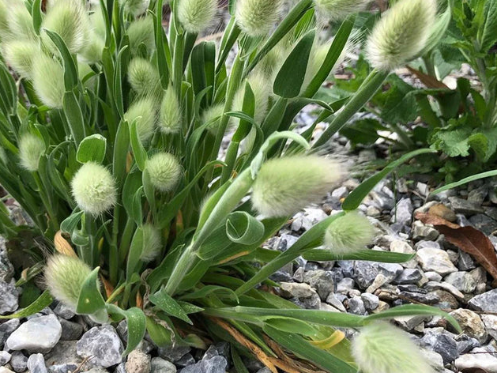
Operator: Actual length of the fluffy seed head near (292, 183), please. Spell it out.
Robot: three centimetres
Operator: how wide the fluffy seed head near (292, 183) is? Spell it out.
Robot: two centimetres
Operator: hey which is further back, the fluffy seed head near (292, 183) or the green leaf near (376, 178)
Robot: the green leaf
